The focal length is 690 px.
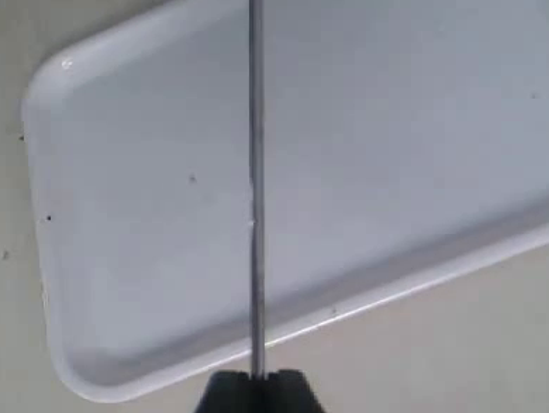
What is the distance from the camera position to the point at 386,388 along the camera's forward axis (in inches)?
9.88

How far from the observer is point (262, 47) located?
341mm

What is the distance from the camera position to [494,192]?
274 millimetres

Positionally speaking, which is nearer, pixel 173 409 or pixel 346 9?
pixel 173 409

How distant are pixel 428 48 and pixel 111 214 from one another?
0.529 feet

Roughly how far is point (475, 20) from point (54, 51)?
22.1cm

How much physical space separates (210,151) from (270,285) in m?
0.075

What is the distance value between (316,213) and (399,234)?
3.6cm

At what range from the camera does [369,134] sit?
11.86 inches

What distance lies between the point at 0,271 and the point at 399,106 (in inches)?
7.79

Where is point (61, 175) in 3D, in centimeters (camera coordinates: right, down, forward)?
(-10.4, -1.5, 33.7)

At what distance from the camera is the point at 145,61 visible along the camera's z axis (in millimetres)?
358

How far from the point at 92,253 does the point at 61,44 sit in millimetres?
137

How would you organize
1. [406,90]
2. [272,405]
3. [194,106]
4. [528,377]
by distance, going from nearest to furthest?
1. [272,405]
2. [528,377]
3. [406,90]
4. [194,106]

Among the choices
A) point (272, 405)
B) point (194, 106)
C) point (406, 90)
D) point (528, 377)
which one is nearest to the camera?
point (272, 405)

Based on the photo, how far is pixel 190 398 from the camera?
26.9 centimetres

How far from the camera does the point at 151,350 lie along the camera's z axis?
28.1cm

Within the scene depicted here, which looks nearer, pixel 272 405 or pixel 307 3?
pixel 272 405

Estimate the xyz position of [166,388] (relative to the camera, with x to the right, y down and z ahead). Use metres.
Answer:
(-0.043, 0.072, 0.273)

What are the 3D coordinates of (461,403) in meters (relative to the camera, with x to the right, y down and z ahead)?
(0.065, 0.068, 0.242)

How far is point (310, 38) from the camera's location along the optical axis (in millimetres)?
335

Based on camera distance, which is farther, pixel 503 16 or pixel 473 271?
pixel 503 16

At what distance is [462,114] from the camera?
29.4cm
